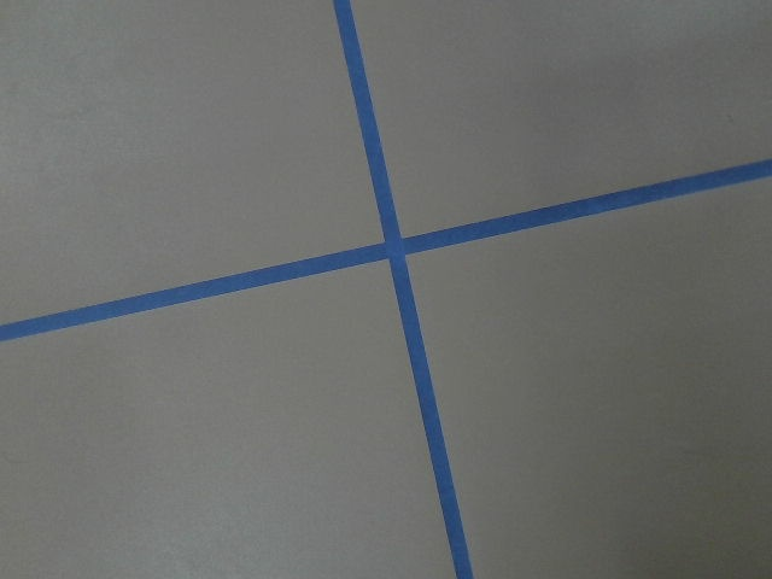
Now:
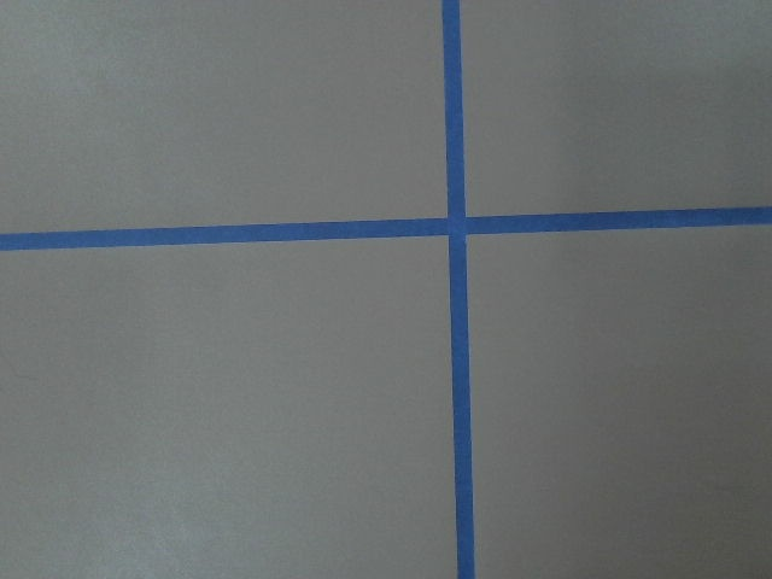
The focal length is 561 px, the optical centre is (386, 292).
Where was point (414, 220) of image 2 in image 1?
[354, 250]
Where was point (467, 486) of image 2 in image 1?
[450, 492]
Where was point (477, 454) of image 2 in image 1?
[453, 460]
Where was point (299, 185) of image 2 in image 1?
[241, 236]
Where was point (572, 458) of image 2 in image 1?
[544, 449]
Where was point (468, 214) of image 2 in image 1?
[403, 235]
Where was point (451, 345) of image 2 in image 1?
[410, 361]
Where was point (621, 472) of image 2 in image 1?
[593, 453]
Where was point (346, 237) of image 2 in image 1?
[293, 277]
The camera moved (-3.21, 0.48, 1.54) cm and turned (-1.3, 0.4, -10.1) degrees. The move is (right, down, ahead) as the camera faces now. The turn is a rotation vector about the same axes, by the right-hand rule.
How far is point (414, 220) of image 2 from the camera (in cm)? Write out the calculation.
Same point in image 1: (354, 250)
Lens distortion: small
With the camera's turn undone = (354, 250) rotated by (1.3, -0.4, 10.1) degrees = (359, 232)
Parallax in x = 359 − 414 = -55 px
Pixels from centre = 359 − 386 = -27 px
Depth = (focal length × move right − pixels from centre × move ahead) / parallax = (561 × (-3.21) − (-27) × 1.54) / (-55) = (-1800.81 − (-41.58)) / (-55) = -1759.23 / (-55) = 32.0 cm
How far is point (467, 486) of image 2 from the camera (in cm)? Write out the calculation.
Same point in image 1: (450, 492)
Lens distortion: small
With the camera's turn undone = (450, 492) rotated by (1.3, -0.4, 10.1) degrees = (411, 485)
Parallax in x = 411 − 467 = -56 px
Pixels from centre = 411 − 386 = 25 px
Depth = (focal length × move right − pixels from centre × move ahead) / parallax = (561 × (-3.21) − 25 × 1.54) / (-56) = (-1800.81 − 38.5) / (-56) = -1839.31 / (-56) = 32.8 cm
